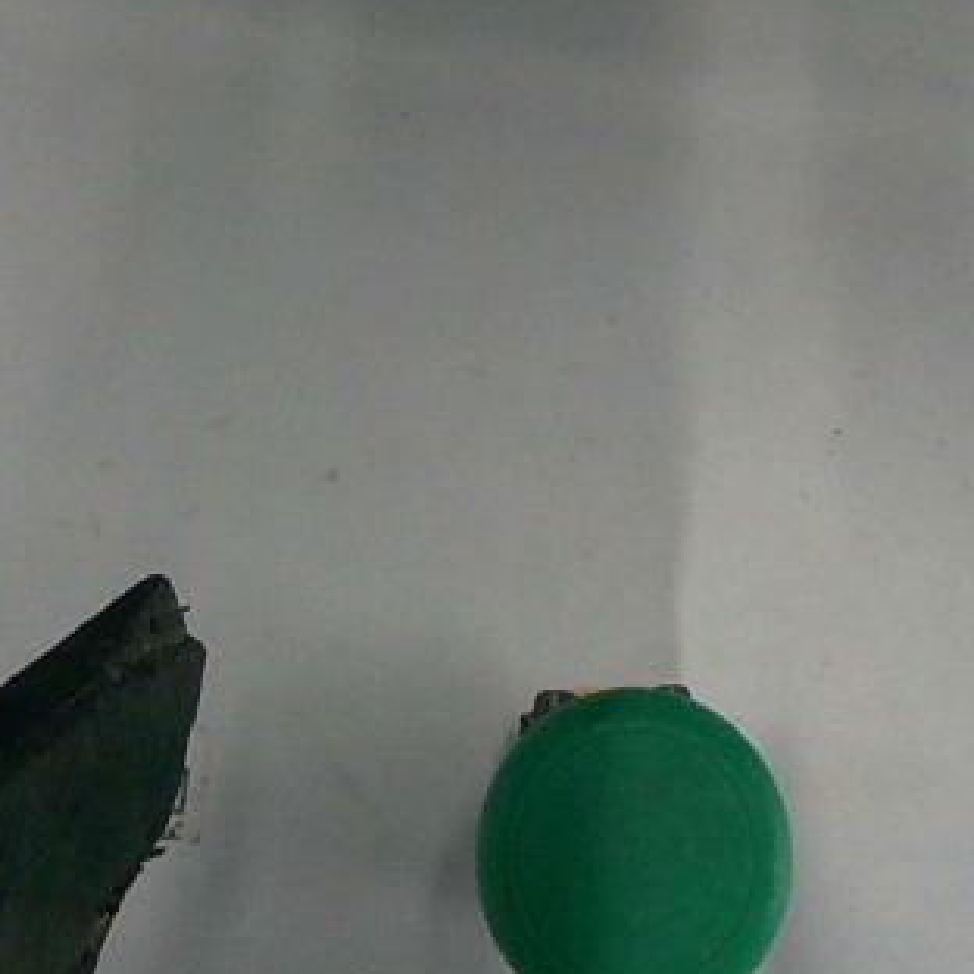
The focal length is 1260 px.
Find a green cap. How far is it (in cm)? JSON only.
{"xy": [635, 856], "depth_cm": 14.5}
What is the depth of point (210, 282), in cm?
24.8
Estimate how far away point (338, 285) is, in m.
0.249
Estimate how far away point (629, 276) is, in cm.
25.1
